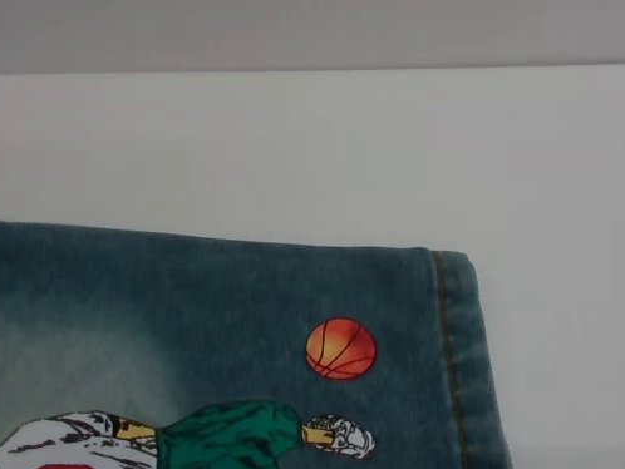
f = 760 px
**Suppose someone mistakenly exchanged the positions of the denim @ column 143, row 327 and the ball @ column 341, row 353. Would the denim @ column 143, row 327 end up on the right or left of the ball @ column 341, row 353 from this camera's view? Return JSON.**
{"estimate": "right"}

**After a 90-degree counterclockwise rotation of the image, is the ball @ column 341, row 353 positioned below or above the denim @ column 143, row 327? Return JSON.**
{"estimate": "above"}

